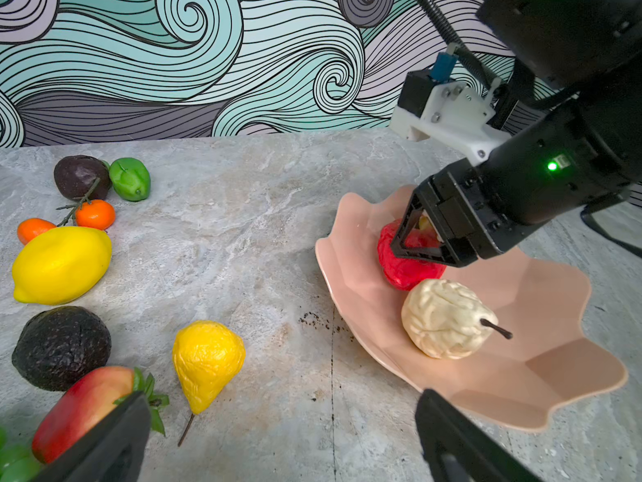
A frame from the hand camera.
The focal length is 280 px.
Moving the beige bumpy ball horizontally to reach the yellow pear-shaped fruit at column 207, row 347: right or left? Left.
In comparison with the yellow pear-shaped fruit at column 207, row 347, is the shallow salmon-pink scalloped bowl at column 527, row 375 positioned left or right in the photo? Right.
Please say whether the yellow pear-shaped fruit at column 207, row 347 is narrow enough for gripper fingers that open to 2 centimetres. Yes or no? No.
